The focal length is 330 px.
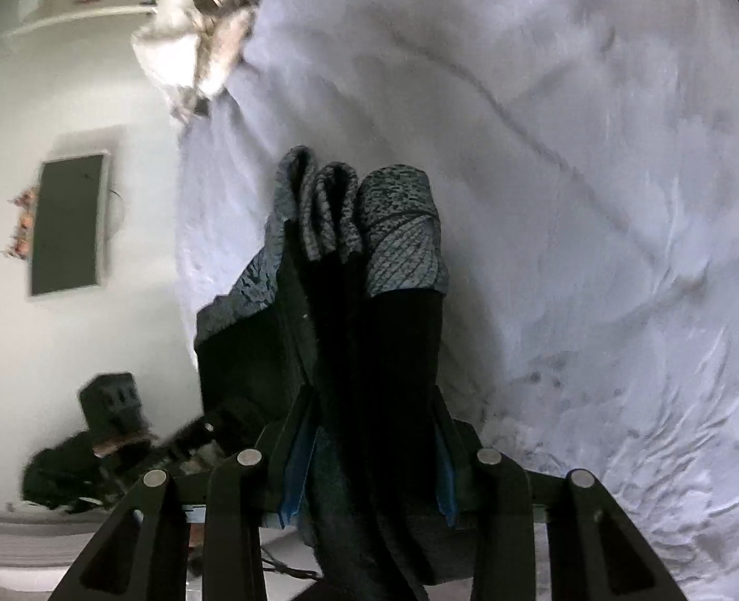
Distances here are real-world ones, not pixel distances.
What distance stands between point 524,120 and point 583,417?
5.50 inches

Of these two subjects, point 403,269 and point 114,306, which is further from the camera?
point 114,306

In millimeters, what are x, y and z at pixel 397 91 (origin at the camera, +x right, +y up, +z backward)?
(18, 133, -174)

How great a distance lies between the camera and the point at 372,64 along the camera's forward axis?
0.608 ft

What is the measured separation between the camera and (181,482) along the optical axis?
0.07 m

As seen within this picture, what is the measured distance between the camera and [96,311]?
1097 mm

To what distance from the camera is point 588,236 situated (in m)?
0.11

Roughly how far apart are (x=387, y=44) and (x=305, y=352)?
208 mm

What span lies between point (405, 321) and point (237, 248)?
0.37 meters

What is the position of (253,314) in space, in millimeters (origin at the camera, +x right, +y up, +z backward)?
(-77, -9, -206)

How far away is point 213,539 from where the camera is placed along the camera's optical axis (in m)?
0.04

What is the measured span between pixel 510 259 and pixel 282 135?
0.845ft

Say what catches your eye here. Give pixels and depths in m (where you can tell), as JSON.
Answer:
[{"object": "white wrinkled sheet", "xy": [613, 218], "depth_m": 0.102}, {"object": "dark screen", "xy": [67, 223]}]

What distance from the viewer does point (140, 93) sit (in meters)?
1.28

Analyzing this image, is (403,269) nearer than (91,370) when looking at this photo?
Yes

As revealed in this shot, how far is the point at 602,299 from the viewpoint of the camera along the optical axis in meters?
0.11

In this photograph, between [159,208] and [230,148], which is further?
[159,208]

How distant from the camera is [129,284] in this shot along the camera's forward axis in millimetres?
1225
